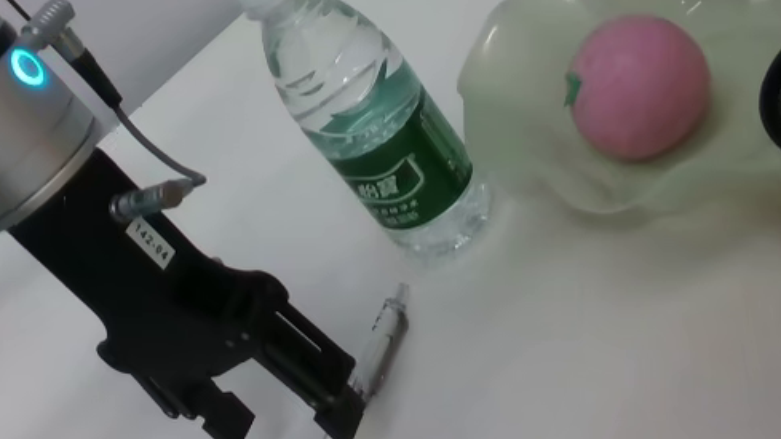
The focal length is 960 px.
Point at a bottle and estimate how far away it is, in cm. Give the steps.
Location: (369, 133)
Endpoints: (307, 135), (406, 60)
Size in the image = √((406 − 307)² + (135 − 60)²) = 124 px
True size ≈ 5.8 cm
Depth = focal length × true size ÷ size in the image = 960 × 5.8 ÷ 124 = 44.9 cm
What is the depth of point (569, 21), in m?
0.516
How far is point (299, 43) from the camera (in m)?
0.429
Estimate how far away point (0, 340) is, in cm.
69.5
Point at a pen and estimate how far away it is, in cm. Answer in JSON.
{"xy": [382, 332], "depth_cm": 46.5}
